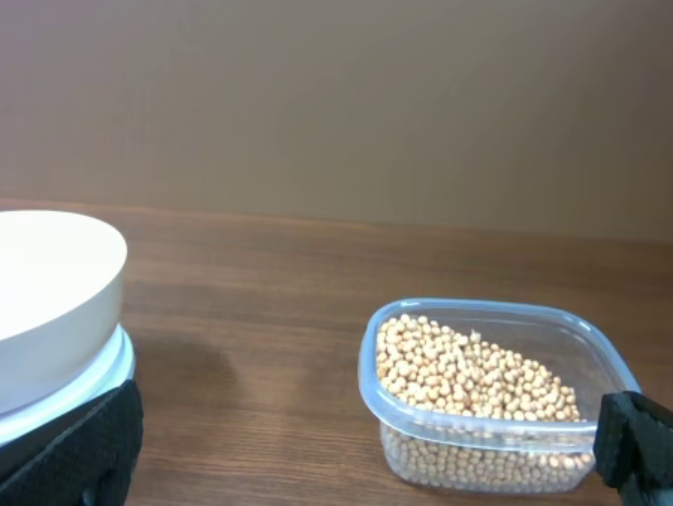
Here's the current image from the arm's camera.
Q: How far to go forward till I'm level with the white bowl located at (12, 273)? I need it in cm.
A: Approximately 23.4 cm
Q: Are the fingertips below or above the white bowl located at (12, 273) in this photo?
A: Below
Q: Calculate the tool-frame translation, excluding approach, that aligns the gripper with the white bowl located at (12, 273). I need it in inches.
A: 10.6 in to the left; 3.9 in down
